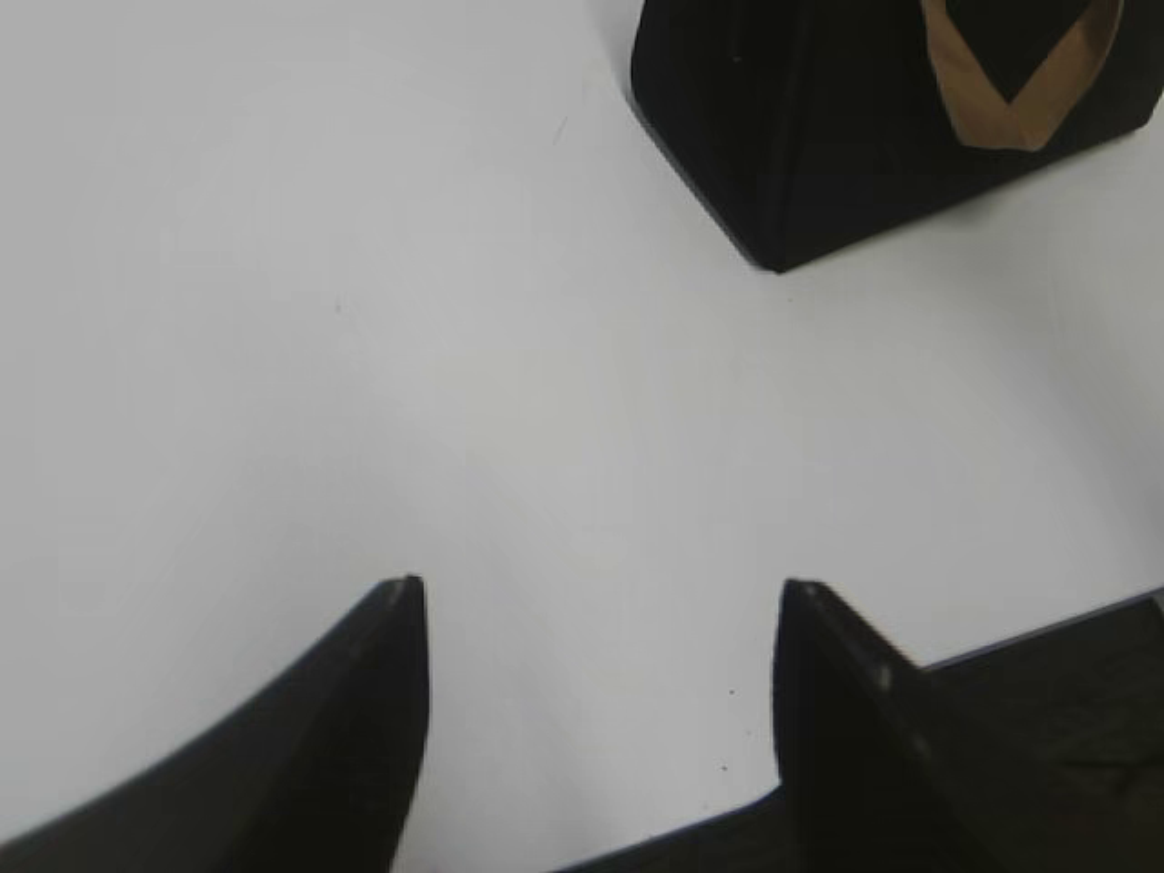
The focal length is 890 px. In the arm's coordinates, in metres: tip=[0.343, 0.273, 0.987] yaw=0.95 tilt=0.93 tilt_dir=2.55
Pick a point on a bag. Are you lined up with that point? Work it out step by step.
Bag: pixel (826, 122)
Going straight down, the gripper lands at: (611, 854)
Gap right in the image ~ 0.090 m
Gap up in the image ~ 0.265 m
Image right, in the arm's axes = (cos(yaw), sin(yaw)) = (cos(0.95), sin(0.95)) = (0.582, 0.813)
Image up, in the arm's axes = (-sin(yaw), cos(yaw)) = (-0.813, 0.582)
Move = gap right * image right + gap up * image up = 0.090 * (0.582, 0.813) + 0.265 * (-0.813, 0.582) = (-0.163, 0.227) m
Goal = tip + move = (0.343, 0.273) + (-0.163, 0.227) = (0.180, 0.500) m
Distance to move = sqrt((-0.163)**2 + 0.227**2) = 0.279 m
Lined up (within 0.02 m)? 0.279 >= 0.02, so no
